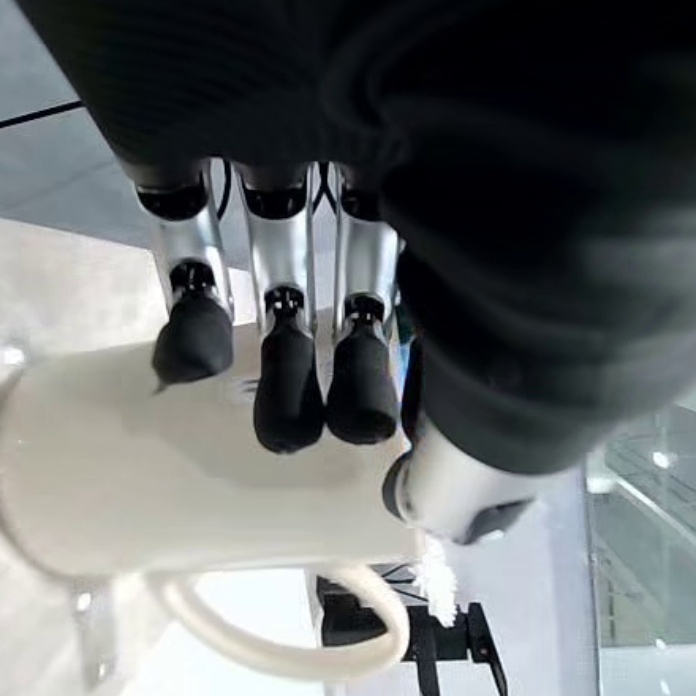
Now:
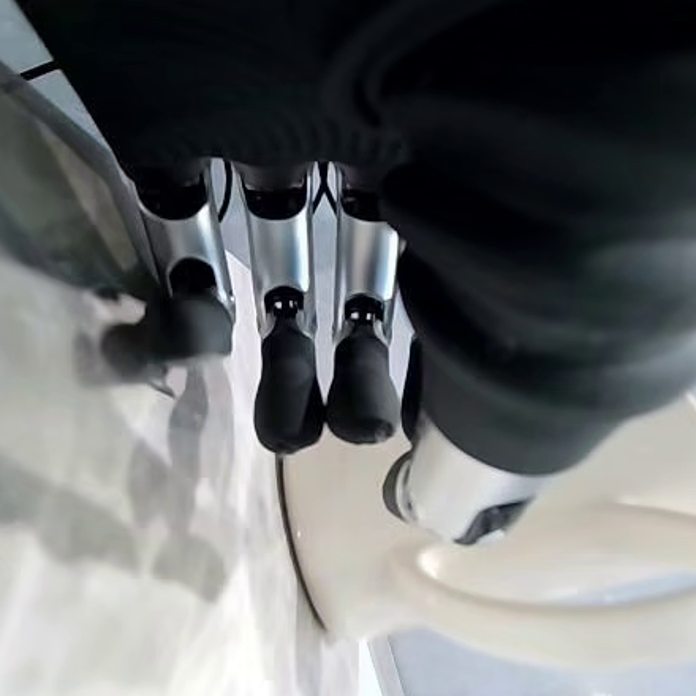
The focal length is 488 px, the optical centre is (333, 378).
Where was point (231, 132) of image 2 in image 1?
on the gripper
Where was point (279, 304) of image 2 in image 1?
on the gripper
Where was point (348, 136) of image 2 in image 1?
on the gripper
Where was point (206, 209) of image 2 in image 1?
on the gripper
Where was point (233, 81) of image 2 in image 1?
on the gripper
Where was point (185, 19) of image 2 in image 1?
on the gripper
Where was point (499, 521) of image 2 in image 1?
on the gripper
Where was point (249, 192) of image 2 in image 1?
on the gripper
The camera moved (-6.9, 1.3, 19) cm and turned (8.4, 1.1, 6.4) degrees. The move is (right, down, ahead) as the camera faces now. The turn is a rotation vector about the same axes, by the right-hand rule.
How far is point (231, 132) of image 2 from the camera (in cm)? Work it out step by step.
Match in image 1: it moves with the camera, so can't triangulate
Estimated depth ≈ 6.7 cm
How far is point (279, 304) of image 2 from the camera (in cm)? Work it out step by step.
Match in image 1: it moves with the camera, so can't triangulate
Estimated depth ≈ 14.3 cm
